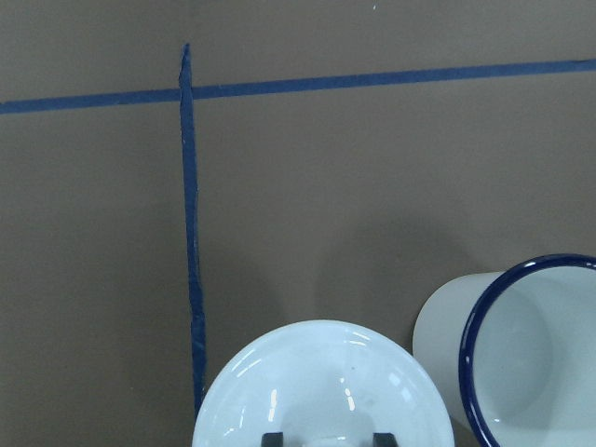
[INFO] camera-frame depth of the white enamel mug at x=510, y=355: 11 inches.
